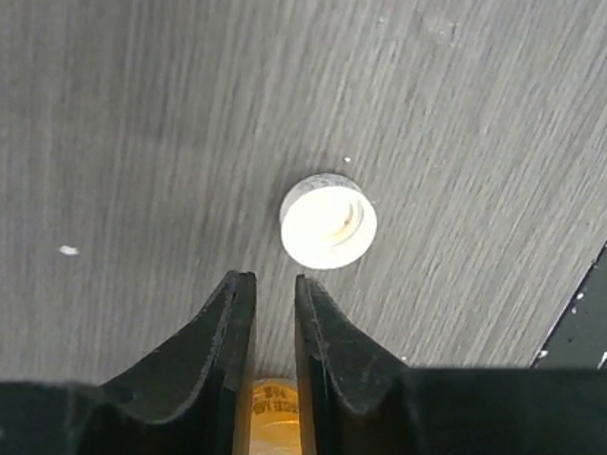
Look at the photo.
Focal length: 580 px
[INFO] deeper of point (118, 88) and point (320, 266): Point (320, 266).
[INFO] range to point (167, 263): 19.7 cm.
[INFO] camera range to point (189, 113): 17.1 cm.
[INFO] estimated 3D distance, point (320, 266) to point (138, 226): 6.1 cm.
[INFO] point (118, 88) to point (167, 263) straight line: 6.2 cm.
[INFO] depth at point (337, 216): 18.7 cm.
